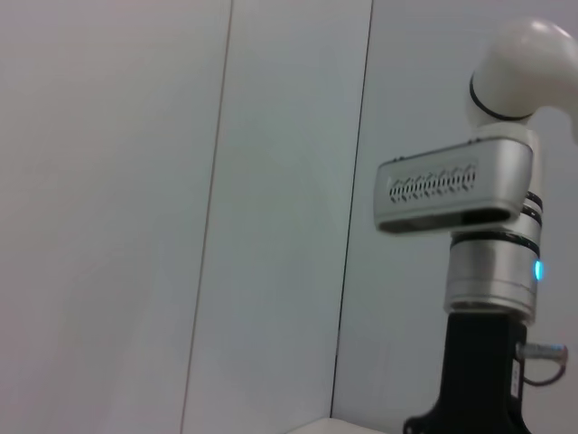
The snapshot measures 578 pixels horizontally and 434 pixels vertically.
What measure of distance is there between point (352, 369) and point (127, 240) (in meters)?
0.544

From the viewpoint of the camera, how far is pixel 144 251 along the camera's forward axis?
1.808ft

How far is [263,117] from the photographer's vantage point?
2.351ft

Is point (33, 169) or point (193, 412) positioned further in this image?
point (193, 412)

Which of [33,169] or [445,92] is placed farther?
[445,92]

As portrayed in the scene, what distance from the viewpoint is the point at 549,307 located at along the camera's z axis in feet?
2.728

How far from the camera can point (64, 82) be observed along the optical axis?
46.4 centimetres

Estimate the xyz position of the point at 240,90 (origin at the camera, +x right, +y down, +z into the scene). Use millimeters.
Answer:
(-52, -157, 674)

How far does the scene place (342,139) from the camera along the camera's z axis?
2.983 feet

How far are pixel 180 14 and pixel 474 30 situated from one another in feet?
1.754

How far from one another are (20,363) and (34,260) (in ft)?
0.278

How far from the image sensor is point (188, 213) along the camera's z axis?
1.981 feet

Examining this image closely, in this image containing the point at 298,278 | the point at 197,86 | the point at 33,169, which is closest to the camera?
the point at 33,169

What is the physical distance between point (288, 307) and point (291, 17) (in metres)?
0.409

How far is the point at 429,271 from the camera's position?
0.902 meters

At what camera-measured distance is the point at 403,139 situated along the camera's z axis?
0.932 m

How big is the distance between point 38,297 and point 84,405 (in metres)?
0.117

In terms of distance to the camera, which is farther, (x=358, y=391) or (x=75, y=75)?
(x=358, y=391)

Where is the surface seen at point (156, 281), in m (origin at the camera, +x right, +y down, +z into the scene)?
(-0.130, 0.064, 0.566)

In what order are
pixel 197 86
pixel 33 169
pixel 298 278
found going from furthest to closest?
pixel 298 278 > pixel 197 86 > pixel 33 169

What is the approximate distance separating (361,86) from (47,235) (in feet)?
2.117

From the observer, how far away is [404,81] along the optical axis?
939 mm

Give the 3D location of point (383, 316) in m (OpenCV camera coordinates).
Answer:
(0.169, 0.163, 0.928)
